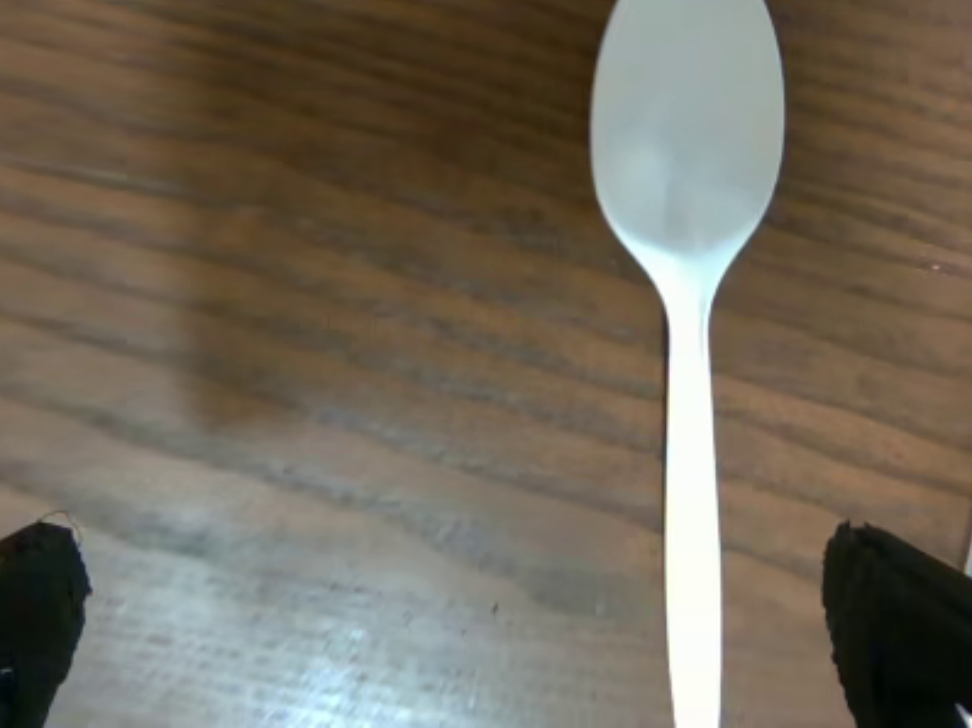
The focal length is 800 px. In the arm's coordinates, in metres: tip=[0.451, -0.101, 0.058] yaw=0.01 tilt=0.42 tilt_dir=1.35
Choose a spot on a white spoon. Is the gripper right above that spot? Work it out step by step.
White spoon: pixel (687, 94)
Spot straight below the gripper: (406, 440)
Error right in the image ≈ 0.050 m
Error up in the image ≈ 0.068 m
Image right, in the arm's axes = (cos(yaw), sin(yaw)) = (cos(0.01), sin(0.01)) = (1.000, 0.010)
Image up, in the arm's axes = (-sin(yaw), cos(yaw)) = (-0.010, 1.000)
Move = error right × image right + error up × image up = 0.050 × (1.000, 0.010) + 0.068 × (-0.010, 1.000) = (0.049, 0.069) m
New position = tip + move = (0.451, -0.101) + (0.049, 0.069) = (0.500, -0.032) m
Length of the move = √(0.049² + 0.069²) = 0.085 m
Lined up (within 0.02 m)? 0.085 ≥ 0.02, so no
